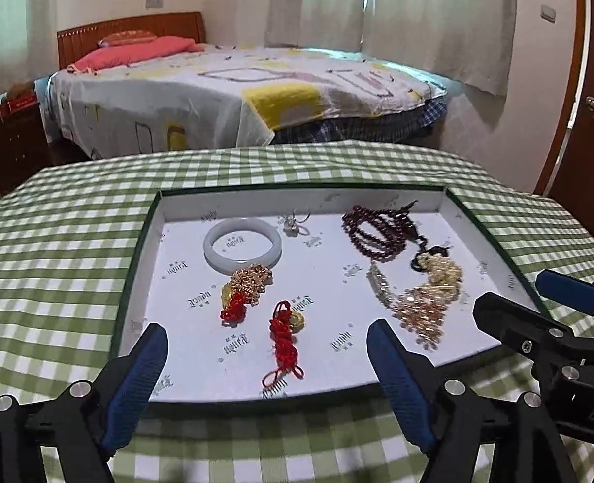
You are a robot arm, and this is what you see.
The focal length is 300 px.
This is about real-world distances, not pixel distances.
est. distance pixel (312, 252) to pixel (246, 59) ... 1.147 m
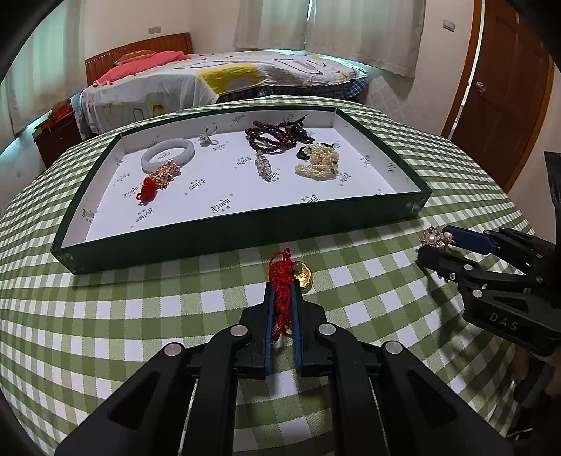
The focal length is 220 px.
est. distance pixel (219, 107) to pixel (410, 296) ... 0.476 m
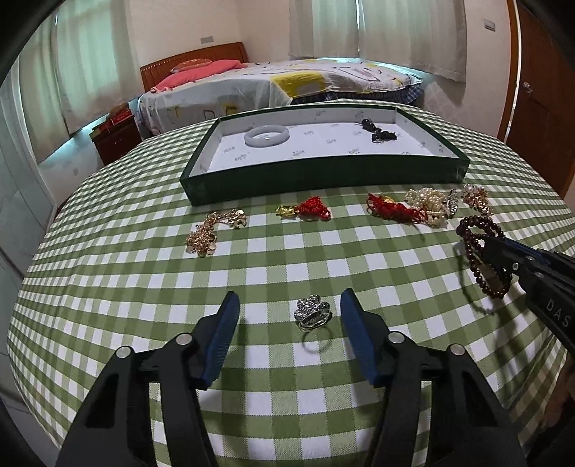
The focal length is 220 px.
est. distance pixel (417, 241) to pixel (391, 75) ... 1.459 m
